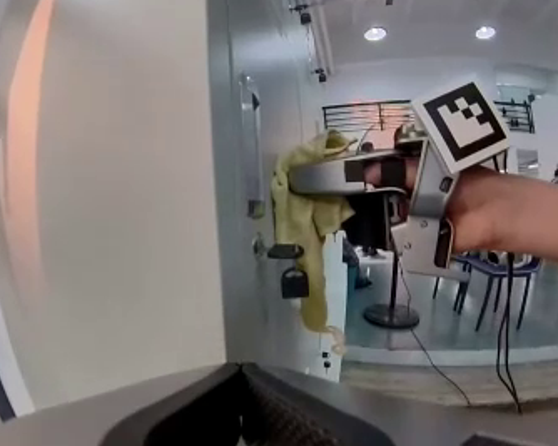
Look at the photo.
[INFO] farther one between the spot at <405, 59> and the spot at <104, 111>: spot at <405, 59>
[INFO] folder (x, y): can't see any folder
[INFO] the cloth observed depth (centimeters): 25.0
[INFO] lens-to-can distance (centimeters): not visible
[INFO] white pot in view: no
